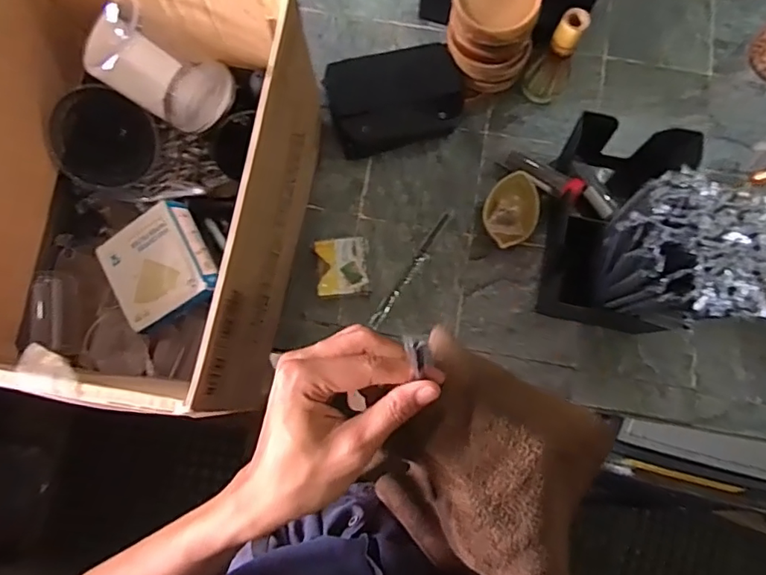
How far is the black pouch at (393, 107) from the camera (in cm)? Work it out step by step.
Endpoints: (330, 114), (463, 79)
Actual span ≈ 18.2 cm
Span in pixels = √((463 − 330)² + (114 − 79)²) = 138 px
Focal length ≈ 540 px
Depth = focal length × actual span ÷ span in pixels = 540 × 18.2 ÷ 138 = 71.2 cm
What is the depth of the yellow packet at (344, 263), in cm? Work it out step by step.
Endpoints: (341, 238), (341, 296)
Actual span ≈ 7.2 cm
Span in pixels = 296 − 238 = 58 px
Depth = focal length × actual span ÷ span in pixels = 540 × 7.2 ÷ 58 = 67.0 cm
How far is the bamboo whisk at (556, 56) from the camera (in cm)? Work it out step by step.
Endpoints: (588, 12), (530, 101)
Actual span ≈ 13.5 cm
Span in pixels = √((588 − 530)² + (101 − 12)²) = 106 px
Depth = focal length × actual span ÷ span in pixels = 540 × 13.5 ÷ 106 = 68.8 cm
